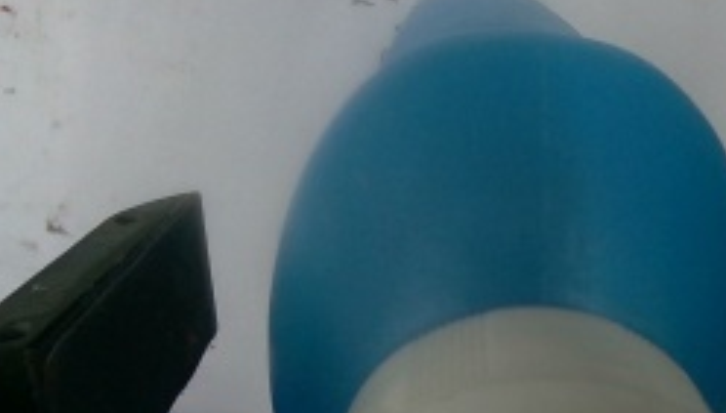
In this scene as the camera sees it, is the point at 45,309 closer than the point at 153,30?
Yes

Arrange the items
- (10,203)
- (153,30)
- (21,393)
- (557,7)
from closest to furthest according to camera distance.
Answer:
(21,393) → (557,7) → (153,30) → (10,203)

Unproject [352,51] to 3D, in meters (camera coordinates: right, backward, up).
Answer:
(-0.003, -0.214, 0.053)

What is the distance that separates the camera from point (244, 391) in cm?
26.5

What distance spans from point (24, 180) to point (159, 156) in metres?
0.052

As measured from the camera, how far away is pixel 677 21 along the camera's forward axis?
0.196 m

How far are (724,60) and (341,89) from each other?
0.129 meters

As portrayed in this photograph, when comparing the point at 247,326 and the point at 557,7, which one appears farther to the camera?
the point at 247,326

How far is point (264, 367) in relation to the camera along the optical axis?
26.0 centimetres

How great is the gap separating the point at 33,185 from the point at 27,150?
0.53 inches

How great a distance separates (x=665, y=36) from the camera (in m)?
0.198

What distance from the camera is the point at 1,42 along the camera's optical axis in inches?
9.01

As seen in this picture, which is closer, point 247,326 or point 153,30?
point 153,30

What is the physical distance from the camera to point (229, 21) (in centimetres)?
21.7

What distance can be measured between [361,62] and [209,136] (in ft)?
0.199

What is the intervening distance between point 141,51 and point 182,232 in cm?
15.2

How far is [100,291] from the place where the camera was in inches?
2.94

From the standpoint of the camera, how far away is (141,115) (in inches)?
9.13

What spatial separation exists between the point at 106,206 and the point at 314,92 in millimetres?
90

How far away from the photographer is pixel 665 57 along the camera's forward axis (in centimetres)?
20.0

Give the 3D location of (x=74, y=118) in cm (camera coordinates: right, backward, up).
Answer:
(-10.1, -23.5, 3.1)

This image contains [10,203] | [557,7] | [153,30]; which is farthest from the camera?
[10,203]

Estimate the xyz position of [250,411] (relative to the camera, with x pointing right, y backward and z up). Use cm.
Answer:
(-4.5, -26.8, -8.3)
